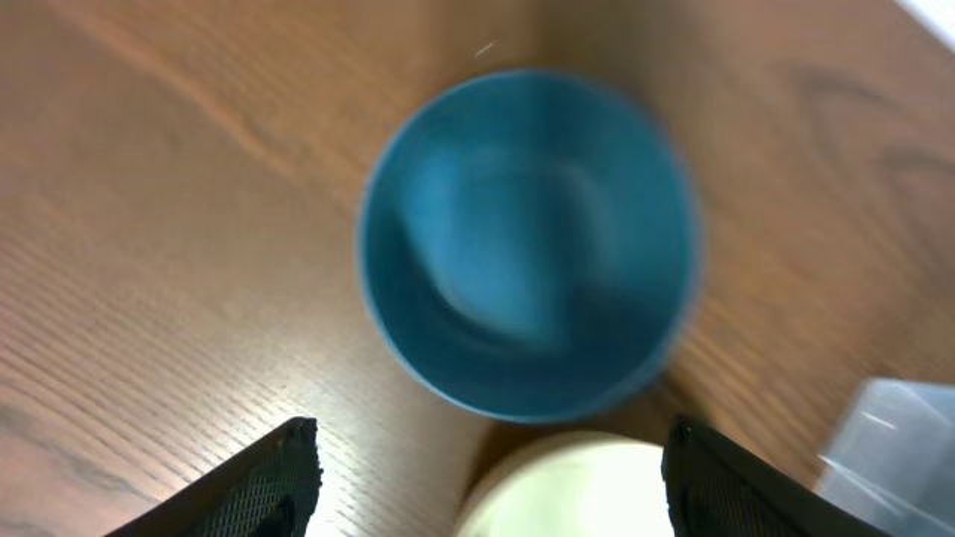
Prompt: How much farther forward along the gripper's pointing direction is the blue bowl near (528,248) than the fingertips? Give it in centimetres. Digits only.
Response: 20.1

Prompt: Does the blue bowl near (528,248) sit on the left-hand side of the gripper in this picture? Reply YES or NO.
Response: NO

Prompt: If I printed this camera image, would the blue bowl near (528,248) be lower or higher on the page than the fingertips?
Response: higher

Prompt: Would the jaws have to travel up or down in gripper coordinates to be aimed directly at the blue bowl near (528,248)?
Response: down

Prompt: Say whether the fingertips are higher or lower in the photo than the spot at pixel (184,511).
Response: higher

